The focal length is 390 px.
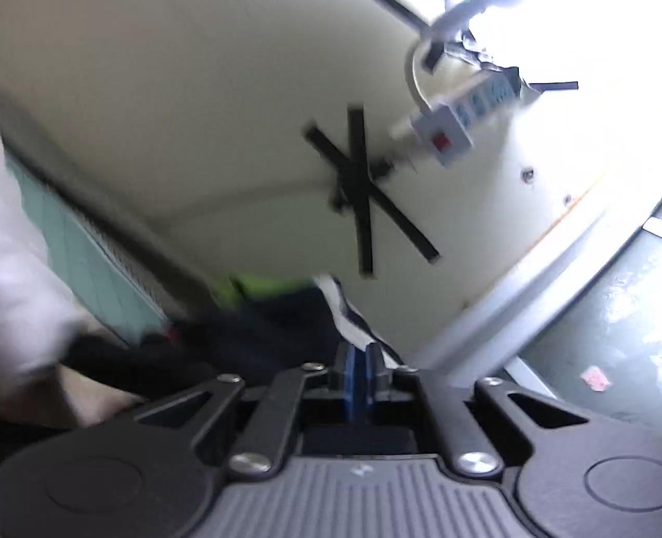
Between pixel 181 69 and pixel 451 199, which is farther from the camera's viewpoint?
pixel 451 199

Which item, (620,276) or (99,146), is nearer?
(99,146)

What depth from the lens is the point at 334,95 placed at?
14.76 inches

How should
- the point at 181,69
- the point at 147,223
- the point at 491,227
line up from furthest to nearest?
the point at 491,227 > the point at 147,223 > the point at 181,69

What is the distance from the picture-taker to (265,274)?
44.1cm

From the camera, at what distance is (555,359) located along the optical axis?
43.6 cm

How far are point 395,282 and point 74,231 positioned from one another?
0.373 meters

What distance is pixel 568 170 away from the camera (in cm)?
45.0

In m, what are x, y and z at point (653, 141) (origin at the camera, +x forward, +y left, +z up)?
(0.449, -0.533, 0.213)

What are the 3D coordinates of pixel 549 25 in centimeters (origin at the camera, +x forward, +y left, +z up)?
(35.7, -27.0, 30.9)

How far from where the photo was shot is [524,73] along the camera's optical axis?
38.0 centimetres

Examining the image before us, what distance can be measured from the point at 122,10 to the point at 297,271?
1.191 feet

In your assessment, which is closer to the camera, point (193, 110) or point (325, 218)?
point (193, 110)

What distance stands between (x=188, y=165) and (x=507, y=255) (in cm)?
41.6

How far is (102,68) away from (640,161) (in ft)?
2.507

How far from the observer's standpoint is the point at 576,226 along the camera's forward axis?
1.601 ft

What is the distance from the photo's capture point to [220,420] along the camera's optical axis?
0.073 metres

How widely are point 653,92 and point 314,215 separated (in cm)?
58.5

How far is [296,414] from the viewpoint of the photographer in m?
0.077

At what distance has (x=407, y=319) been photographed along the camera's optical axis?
502 mm

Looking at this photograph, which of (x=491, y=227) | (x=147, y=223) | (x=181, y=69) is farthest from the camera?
(x=491, y=227)

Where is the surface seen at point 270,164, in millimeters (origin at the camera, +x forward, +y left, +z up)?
(394, 65, 109)

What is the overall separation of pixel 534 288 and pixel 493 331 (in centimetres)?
9.0
